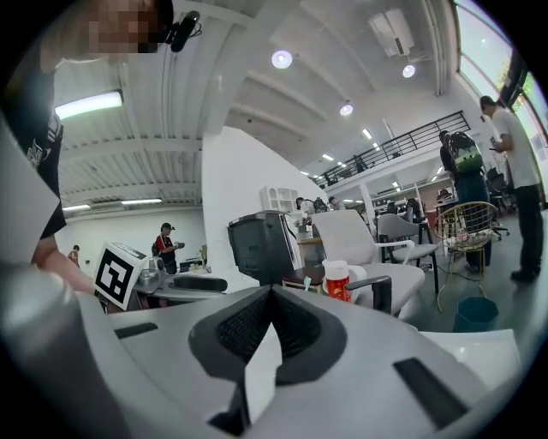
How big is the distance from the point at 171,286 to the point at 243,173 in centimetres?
272.4

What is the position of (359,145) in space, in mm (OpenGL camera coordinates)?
(3921, 3483, -4827)

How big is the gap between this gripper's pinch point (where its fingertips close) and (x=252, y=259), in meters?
1.175

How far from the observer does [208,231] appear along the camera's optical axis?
4.542 ft

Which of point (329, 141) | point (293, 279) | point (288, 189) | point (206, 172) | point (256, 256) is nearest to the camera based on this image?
point (293, 279)

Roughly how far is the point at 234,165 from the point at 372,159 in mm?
5452

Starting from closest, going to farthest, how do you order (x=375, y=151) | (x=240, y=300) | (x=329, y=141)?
(x=240, y=300), (x=375, y=151), (x=329, y=141)

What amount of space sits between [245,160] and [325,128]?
16.729ft

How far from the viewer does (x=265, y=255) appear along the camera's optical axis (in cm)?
116.9

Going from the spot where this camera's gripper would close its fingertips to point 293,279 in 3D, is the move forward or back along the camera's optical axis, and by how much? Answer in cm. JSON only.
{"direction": "forward", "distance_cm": 85.3}

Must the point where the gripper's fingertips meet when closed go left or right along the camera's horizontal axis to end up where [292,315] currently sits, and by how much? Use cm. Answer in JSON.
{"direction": "right", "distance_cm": 1.9}

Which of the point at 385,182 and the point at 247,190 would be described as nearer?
the point at 247,190

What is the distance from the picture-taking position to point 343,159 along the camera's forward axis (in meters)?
5.753

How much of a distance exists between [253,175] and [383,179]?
5236mm

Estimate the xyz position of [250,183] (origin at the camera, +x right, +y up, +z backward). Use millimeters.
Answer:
(-502, 784, -2656)

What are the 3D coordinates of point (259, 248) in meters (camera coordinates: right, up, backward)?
(-0.133, -0.255, -1.182)

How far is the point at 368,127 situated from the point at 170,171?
695.3 cm

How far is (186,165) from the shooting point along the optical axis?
2346 millimetres

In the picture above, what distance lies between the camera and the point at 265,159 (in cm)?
306.1

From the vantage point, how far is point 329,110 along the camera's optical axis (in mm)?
4399

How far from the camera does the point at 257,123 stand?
15.127 ft

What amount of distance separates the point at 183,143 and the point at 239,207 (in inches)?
58.64

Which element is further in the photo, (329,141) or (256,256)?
(329,141)

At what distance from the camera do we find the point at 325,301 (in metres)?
0.071

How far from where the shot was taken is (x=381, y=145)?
3.869 m

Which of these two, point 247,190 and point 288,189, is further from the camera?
point 288,189

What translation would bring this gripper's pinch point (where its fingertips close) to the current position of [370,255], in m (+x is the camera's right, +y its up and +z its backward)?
(0.711, -0.204, -0.695)
